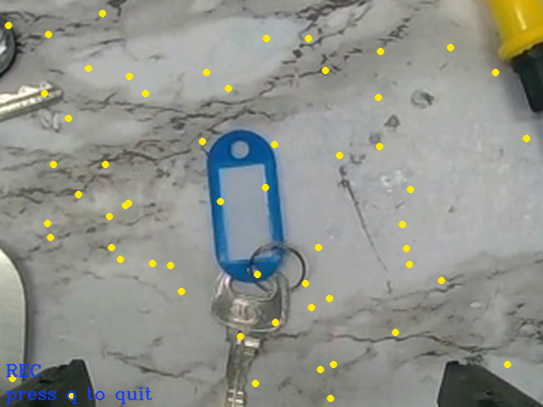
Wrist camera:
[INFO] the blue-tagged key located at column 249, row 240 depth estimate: 23.4 centimeters.
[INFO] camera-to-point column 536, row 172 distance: 23.2 centimeters.
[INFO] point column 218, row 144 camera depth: 23.7 centimeters.
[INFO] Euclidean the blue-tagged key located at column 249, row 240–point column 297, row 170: 2.7 centimeters.
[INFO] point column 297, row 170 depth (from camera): 23.7 centimeters.
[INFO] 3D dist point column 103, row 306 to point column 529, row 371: 14.1 centimeters.
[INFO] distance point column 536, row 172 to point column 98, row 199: 14.2 centimeters.
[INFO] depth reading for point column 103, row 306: 23.8 centimeters.
